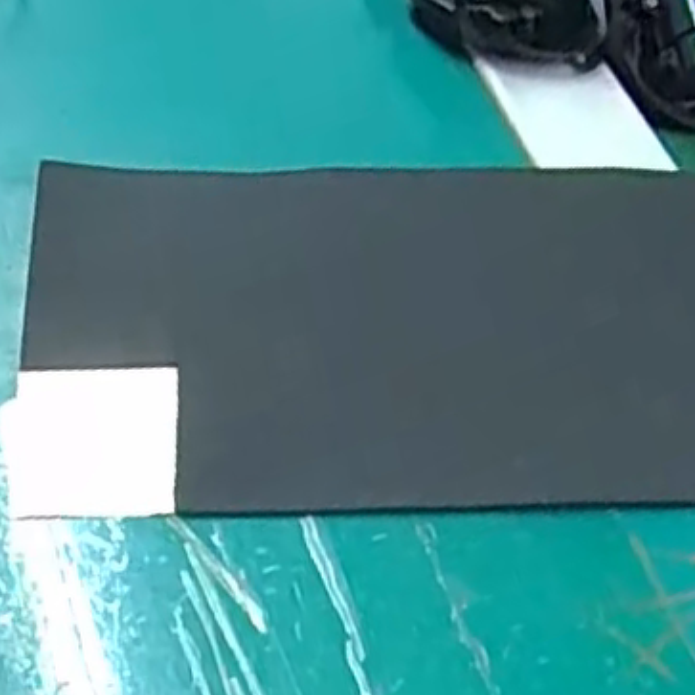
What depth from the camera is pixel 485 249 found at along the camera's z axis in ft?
1.026

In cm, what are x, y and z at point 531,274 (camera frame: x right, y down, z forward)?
(4.7, -1.8, 31.0)

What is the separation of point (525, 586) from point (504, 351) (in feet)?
0.208

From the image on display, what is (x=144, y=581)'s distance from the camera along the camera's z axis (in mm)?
261

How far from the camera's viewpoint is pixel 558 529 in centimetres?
27.6

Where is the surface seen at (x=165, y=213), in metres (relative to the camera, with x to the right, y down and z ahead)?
(-0.050, -0.036, 0.315)

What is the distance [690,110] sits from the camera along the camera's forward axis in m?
0.371

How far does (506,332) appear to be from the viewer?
11.90 inches

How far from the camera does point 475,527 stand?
0.902 feet

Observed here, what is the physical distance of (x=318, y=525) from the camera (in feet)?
0.893

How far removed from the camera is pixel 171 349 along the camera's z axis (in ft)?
0.952

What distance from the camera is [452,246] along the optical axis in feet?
1.020

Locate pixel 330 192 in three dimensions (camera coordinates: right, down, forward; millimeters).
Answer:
(-5, -42, 325)
